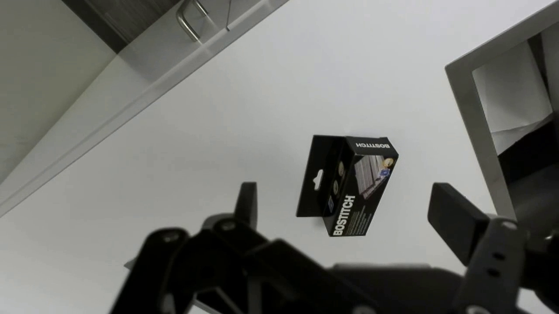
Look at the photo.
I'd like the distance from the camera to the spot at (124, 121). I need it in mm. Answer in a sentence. The distance from the camera to the spot at (124, 121) is 275 millimeters.
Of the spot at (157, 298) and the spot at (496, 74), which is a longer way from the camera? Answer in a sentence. Seen from the camera, of the spot at (157, 298) and the spot at (496, 74) the further one is the spot at (496, 74).
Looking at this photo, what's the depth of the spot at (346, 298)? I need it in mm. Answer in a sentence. The spot at (346, 298) appears at a camera distance of 73 millimeters.
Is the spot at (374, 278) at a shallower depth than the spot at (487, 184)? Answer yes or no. Yes.
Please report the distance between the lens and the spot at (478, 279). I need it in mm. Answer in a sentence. Seen from the camera, the spot at (478, 279) lies at a depth of 80 millimeters.
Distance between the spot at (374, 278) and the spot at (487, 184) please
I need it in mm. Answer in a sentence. From the spot at (374, 278) to the spot at (487, 184) it is 339 millimeters.
